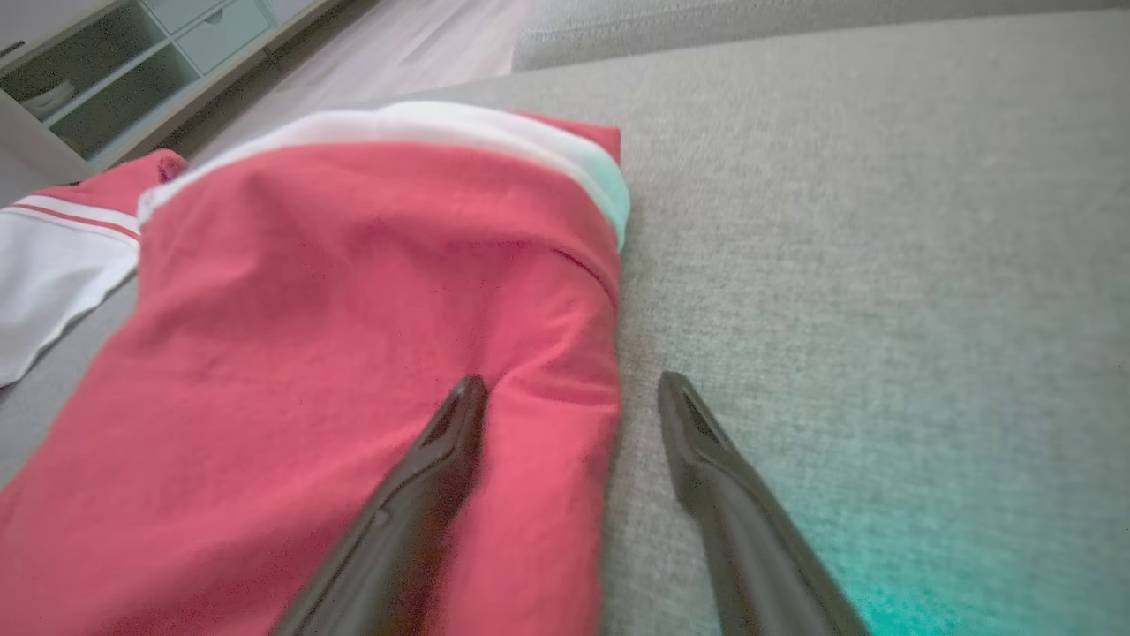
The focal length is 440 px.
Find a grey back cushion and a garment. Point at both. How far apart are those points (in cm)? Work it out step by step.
Grey back cushion: at (877, 253), depth: about 10.3 cm
Garment: at (386, 261), depth: about 10.1 cm
Difference across the image: about 11.7 cm
Depth difference = 10.3 - 10.1 = 0.2 cm
Distance = sqrt(difference across the image^2 + depth difference^2) = sqrt(11.7^2 + 0.2^2) = 11.7 cm
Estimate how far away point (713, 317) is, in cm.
10.6
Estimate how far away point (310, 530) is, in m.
0.08
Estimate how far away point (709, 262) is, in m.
0.12
